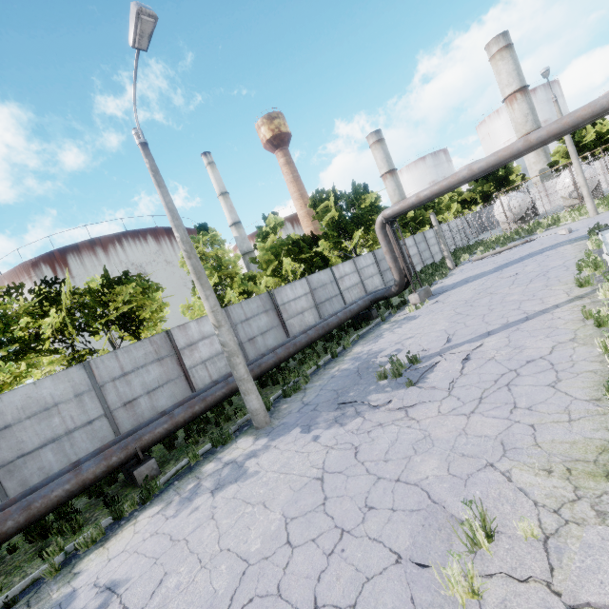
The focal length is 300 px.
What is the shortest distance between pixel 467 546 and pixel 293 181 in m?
76.2

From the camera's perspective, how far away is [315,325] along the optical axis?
1534cm

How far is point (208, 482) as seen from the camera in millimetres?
6910

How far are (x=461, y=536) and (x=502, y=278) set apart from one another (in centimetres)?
1408

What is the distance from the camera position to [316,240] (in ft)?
88.4

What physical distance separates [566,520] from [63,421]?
39.8ft

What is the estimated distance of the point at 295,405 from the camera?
935cm

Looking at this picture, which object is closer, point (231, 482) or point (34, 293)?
point (231, 482)

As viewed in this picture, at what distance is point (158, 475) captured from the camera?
7.58m

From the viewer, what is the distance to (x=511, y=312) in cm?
971

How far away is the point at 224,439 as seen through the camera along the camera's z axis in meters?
8.60

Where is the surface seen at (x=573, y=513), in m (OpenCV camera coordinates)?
(2.86, 2.22, 3.24)

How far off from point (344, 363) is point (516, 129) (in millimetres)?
98187

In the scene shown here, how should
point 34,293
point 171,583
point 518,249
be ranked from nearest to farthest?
point 171,583 < point 34,293 < point 518,249

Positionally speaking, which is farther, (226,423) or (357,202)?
(357,202)

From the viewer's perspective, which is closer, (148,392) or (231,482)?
(231,482)

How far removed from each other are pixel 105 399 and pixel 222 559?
315 inches

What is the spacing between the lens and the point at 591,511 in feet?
10.4

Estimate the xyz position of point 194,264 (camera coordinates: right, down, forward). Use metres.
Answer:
(-3.04, -1.12, 8.43)

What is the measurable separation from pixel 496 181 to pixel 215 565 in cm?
5565

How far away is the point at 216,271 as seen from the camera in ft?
55.8

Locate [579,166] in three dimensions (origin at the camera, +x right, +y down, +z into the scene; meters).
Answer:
(19.34, -9.69, 21.45)

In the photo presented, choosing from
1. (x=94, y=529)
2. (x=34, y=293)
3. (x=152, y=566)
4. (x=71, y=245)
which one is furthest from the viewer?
(x=71, y=245)
